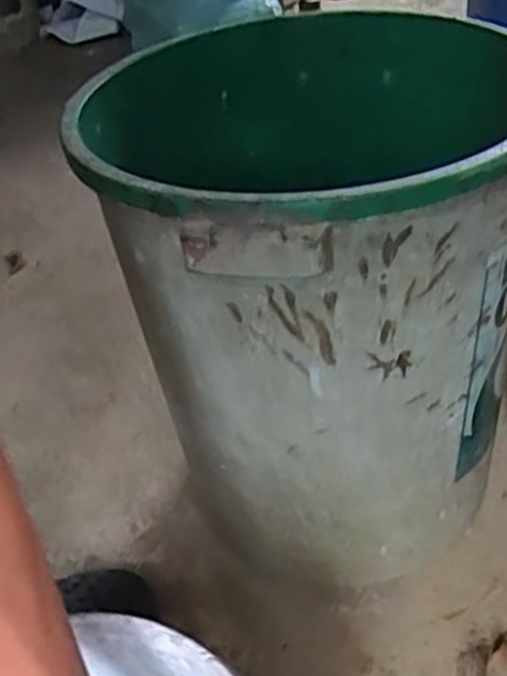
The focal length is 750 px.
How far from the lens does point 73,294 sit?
4.529 feet

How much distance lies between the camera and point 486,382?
73.3cm

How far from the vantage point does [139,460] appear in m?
1.06

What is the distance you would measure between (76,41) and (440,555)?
7.168 ft

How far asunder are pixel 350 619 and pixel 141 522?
0.980 feet

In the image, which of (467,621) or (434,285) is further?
(467,621)

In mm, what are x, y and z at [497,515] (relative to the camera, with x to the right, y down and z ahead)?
(299, 216, 926)

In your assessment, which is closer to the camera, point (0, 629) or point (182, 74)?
point (0, 629)

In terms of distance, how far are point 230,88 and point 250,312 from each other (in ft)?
1.37

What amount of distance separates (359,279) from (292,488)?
0.26 meters

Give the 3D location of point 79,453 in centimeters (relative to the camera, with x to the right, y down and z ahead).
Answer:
(-24.5, 16.2, 110.2)

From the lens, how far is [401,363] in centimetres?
63.9

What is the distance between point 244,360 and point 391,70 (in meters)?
0.43

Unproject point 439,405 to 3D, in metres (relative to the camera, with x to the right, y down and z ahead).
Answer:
(0.172, 0.063, 0.697)

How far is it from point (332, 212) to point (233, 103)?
461mm

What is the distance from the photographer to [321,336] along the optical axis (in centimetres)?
60.9

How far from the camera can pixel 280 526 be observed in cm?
79.8

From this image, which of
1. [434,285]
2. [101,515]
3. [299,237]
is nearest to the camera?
[299,237]

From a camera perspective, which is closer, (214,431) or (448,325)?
(448,325)

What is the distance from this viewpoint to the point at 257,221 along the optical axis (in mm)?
520

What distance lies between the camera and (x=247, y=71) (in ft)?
2.98

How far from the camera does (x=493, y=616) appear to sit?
0.82m

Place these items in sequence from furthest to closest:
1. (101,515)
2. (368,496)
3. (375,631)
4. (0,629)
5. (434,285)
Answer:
1. (101,515)
2. (375,631)
3. (368,496)
4. (434,285)
5. (0,629)
